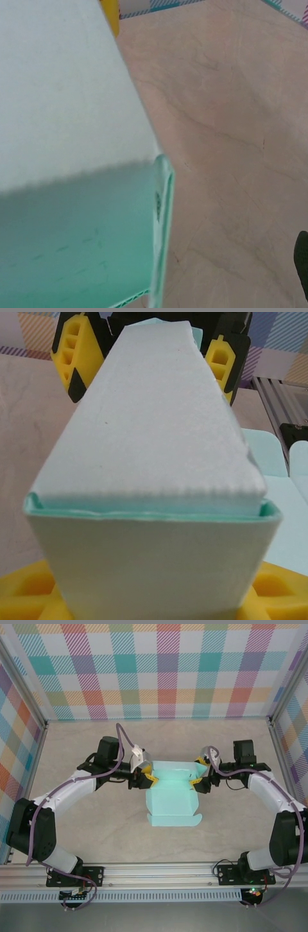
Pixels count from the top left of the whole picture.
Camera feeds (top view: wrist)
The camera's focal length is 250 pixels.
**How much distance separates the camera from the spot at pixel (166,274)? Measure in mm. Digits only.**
257

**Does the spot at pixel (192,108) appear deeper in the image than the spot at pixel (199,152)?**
Yes

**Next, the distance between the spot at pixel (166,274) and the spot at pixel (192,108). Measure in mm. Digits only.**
258

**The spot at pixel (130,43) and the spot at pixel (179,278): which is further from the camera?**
spot at pixel (130,43)

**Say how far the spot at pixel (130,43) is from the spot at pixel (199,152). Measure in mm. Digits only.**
359

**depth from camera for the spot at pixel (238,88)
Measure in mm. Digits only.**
430

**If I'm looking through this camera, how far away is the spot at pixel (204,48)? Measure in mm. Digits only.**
526

